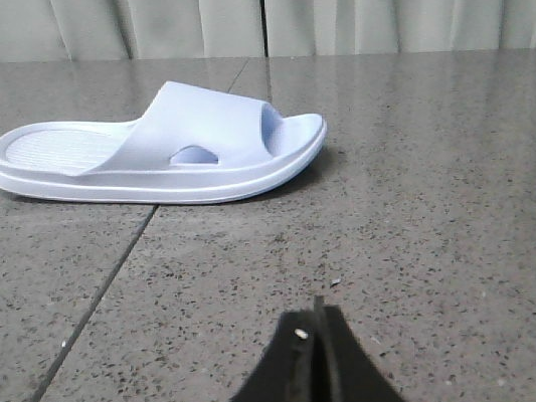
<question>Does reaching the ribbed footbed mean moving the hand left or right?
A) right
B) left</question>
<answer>B)</answer>
